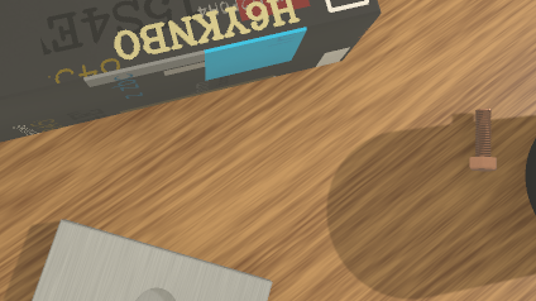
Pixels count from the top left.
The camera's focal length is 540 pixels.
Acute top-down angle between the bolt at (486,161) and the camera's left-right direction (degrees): 86
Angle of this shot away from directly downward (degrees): 10
